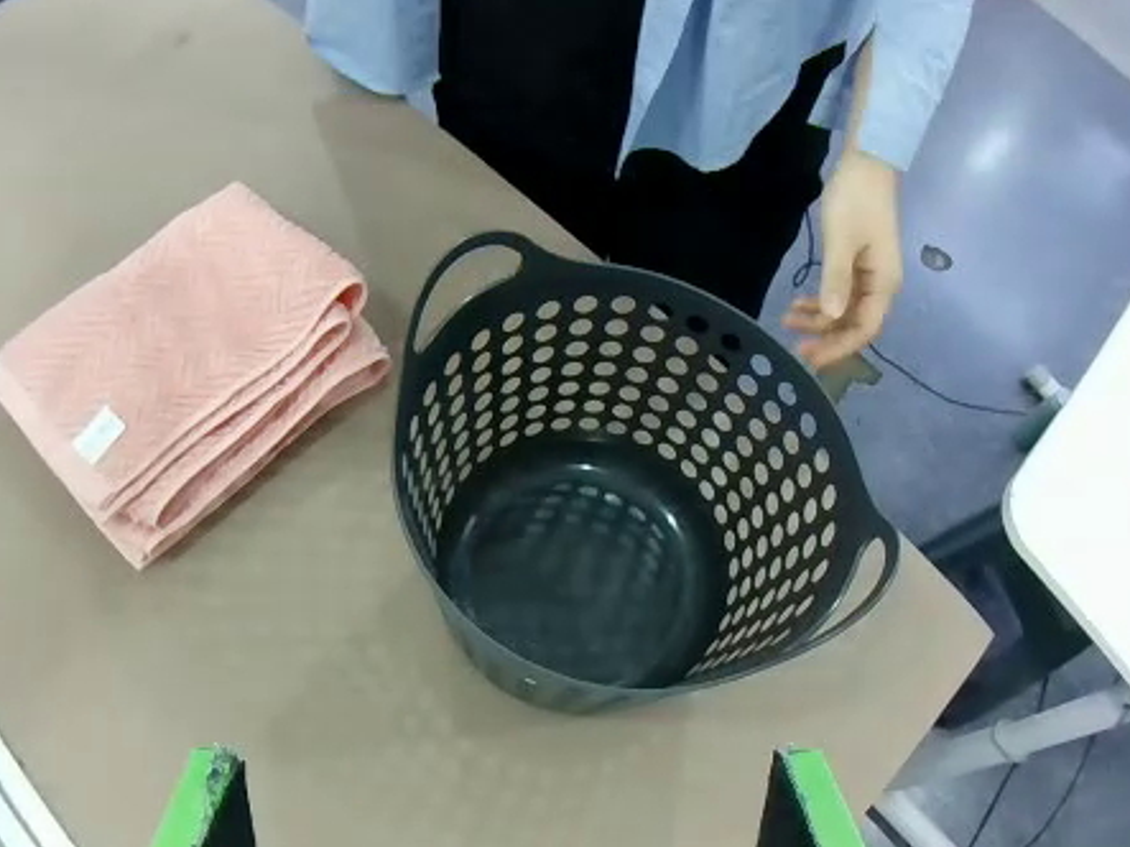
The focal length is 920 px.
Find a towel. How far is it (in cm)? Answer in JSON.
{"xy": [195, 358], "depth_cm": 63.5}
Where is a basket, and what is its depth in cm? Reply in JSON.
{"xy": [641, 521], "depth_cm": 66.2}
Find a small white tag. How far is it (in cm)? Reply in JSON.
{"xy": [103, 432], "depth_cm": 61.3}
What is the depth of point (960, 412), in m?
1.778
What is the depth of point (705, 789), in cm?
59.6
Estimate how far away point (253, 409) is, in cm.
63.3
